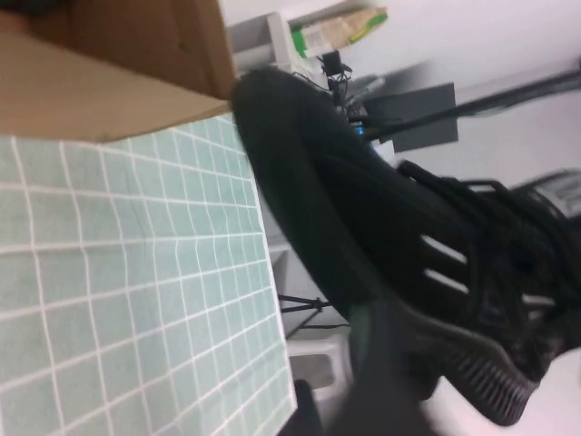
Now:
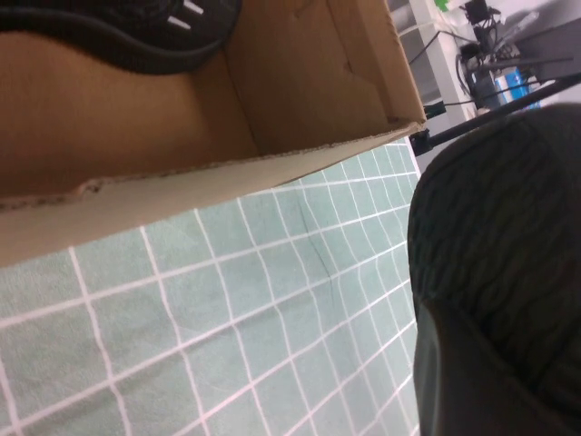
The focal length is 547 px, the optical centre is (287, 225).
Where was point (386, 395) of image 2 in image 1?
[183, 359]
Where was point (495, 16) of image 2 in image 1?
[346, 73]
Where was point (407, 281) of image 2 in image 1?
[224, 269]
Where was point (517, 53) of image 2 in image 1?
[364, 111]
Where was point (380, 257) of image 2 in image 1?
[201, 240]
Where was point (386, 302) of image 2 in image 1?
[199, 280]
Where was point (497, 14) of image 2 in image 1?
[349, 72]
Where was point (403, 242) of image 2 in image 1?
[226, 235]
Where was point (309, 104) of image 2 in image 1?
[143, 72]
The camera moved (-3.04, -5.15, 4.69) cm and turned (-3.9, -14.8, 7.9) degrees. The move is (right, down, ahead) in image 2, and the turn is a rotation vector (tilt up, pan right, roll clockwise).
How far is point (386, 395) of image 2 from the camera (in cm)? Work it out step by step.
Match in image 1: (183, 359)
Lens distortion: small
Corrected for the turn = (183, 359) rotated by (3.9, 14.8, -7.9) degrees = (342, 322)
Parallax in y = 322 - 395 = -73 px
Pixels from centre = 322 - 225 = 97 px
Depth = (focal length * move down - pixels from centre * move ahead) / parallax = (547 * (-5.15) - 97 * 4.69) / (-73) = (-2817.05 - 454.93) / (-73) = -3271.98 / (-73) = 44.8 cm
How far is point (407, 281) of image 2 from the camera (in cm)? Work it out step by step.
Match in image 1: (224, 269)
Lens distortion: small
Corrected for the turn = (224, 269) rotated by (3.9, 14.8, -7.9) degrees = (370, 230)
Parallax in y = 230 - 281 = -51 px
Pixels from centre = 230 - 225 = 5 px
Depth = (focal length * move down - pixels from centre * move ahead) / parallax = (547 * (-5.15) - 5 * 4.69) / (-51) = (-2817.05 - 23.45) / (-51) = -2840.5 / (-51) = 55.7 cm
